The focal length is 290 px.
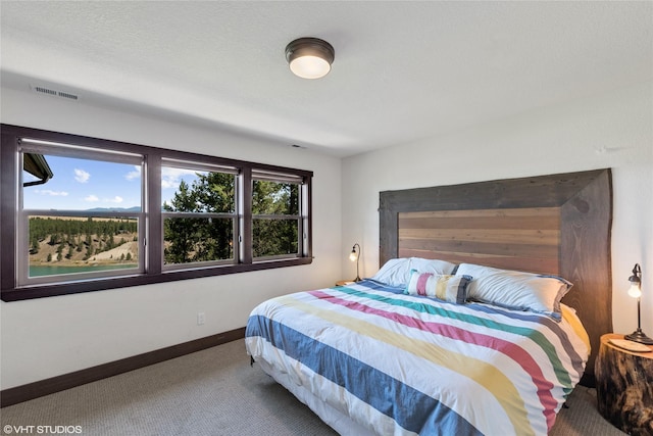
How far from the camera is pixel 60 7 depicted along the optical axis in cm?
144

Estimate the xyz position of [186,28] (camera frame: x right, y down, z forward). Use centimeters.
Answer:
(-77, -104, 159)

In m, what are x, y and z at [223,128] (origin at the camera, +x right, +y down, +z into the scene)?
(-1.14, -0.99, 3.21)

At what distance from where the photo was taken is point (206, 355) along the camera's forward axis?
9.94 feet

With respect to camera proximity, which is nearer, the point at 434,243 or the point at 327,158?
the point at 434,243

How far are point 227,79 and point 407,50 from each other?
1.28 m

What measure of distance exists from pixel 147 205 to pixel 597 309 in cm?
417

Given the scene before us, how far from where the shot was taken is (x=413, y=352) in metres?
1.58

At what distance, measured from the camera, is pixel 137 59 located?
1885 millimetres

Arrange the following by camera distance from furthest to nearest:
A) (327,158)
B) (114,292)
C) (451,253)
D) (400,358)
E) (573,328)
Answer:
(327,158) → (451,253) → (114,292) → (573,328) → (400,358)

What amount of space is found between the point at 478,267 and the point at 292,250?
246cm

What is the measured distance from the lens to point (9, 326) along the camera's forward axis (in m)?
2.22

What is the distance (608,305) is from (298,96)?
3.06 m

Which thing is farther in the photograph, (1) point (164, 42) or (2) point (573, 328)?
(2) point (573, 328)

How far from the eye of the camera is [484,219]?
10.2ft

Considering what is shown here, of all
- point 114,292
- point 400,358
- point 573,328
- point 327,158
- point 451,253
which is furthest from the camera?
point 327,158

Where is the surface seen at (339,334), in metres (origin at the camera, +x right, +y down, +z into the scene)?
(0.08, 0.75, 1.86)

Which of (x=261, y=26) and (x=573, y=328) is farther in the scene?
(x=573, y=328)

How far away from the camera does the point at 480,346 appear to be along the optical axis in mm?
1620

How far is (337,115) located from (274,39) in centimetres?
125

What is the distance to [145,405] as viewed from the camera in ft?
7.16

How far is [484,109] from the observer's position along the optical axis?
2.74 metres

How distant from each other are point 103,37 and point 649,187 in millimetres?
3873
